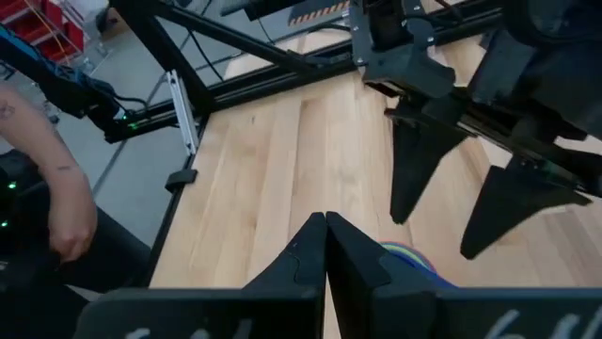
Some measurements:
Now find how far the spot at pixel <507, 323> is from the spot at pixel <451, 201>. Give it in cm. 31.1 cm
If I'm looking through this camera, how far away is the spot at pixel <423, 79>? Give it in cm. 16.1 cm
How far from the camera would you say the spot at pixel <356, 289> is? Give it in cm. 6.8 cm
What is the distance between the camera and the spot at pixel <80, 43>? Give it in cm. 391.7 cm
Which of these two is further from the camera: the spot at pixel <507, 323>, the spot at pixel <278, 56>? the spot at pixel <278, 56>
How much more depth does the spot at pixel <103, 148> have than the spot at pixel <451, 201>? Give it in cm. 227.7 cm
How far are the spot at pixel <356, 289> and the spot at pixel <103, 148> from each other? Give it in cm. 304.5 cm
